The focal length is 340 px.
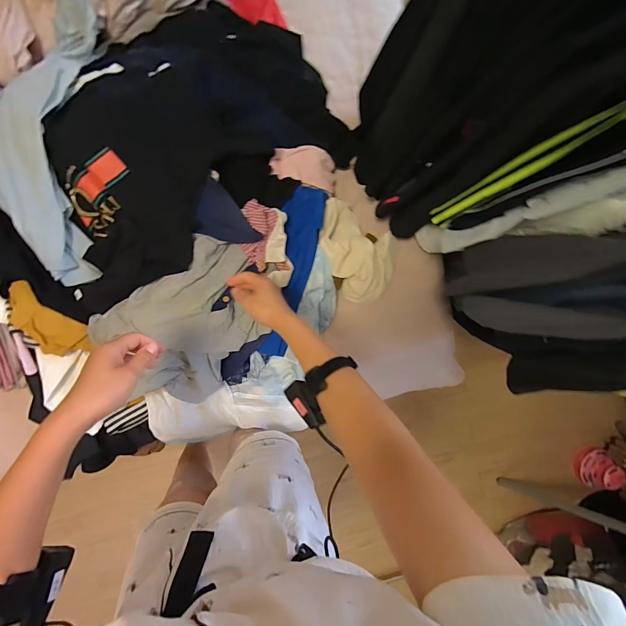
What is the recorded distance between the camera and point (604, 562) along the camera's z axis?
1279 mm

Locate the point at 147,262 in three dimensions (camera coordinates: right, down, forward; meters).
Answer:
(-0.307, -0.093, 0.631)

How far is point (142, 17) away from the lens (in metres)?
0.71

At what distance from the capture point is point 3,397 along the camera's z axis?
828 millimetres

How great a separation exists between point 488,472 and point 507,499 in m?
0.13

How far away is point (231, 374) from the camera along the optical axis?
0.78 metres

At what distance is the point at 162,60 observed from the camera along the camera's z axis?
63.9 cm

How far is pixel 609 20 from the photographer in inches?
13.21

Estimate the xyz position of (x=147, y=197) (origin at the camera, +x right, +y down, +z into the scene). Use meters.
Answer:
(-0.294, -0.206, 0.606)

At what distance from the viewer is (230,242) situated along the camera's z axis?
2.183 feet

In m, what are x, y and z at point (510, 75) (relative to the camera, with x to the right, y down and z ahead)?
(0.241, -0.289, 0.416)

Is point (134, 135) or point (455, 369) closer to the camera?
point (134, 135)

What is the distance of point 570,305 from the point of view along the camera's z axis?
18.71 inches

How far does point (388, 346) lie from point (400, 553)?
54.4 centimetres

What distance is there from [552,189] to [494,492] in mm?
1525

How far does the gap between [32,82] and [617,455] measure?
2357mm

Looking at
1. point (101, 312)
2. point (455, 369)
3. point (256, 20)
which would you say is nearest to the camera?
point (101, 312)

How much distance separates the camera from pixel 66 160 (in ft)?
1.94

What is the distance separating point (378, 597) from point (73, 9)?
1017 millimetres

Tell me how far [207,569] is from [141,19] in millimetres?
987

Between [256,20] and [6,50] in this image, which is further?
[256,20]

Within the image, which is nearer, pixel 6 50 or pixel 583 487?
pixel 6 50

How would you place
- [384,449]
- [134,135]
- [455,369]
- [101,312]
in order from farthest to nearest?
[455,369] > [101,312] > [134,135] > [384,449]
